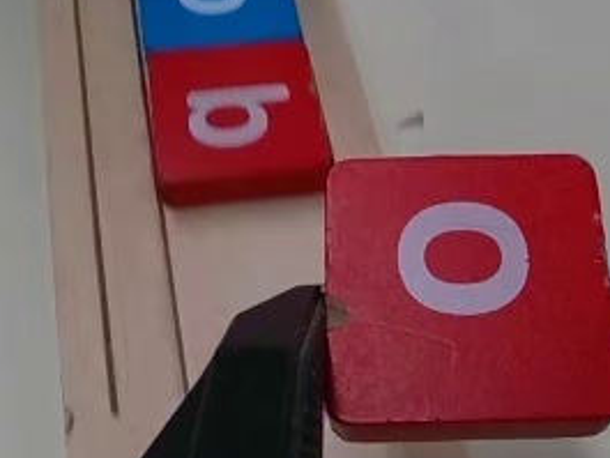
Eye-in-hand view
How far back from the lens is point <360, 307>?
9.5 centimeters
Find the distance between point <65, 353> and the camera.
15.3 centimeters
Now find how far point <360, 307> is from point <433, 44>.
11.3 centimeters
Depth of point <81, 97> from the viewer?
17.4 centimeters
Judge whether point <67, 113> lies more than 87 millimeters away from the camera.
yes
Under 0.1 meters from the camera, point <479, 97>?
no
